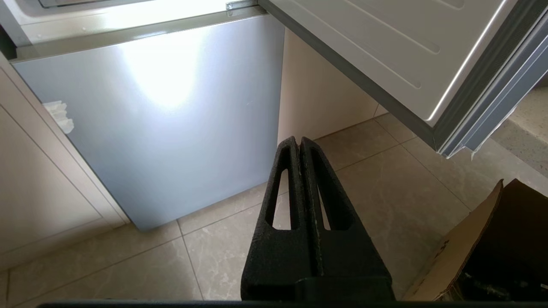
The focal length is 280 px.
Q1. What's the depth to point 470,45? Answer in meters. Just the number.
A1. 0.32

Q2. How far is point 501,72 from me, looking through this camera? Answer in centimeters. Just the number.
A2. 31

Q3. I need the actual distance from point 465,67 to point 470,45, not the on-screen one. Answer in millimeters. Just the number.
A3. 27

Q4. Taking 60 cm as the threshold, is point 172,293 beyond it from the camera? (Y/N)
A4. Y

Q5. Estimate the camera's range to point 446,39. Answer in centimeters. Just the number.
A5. 34

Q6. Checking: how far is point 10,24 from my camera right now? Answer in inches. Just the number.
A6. 21

